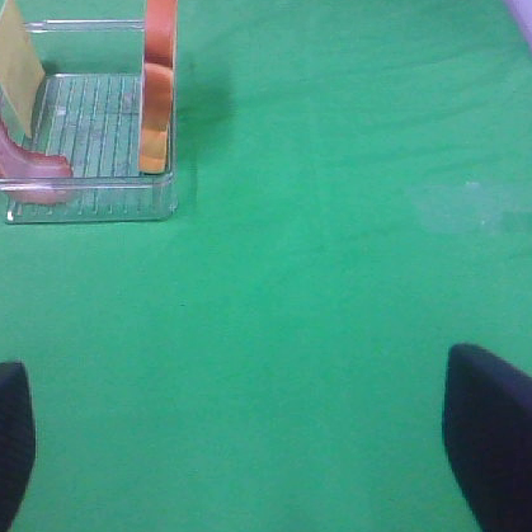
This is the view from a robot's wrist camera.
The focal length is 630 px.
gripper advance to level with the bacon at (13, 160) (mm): 341
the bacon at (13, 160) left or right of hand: left
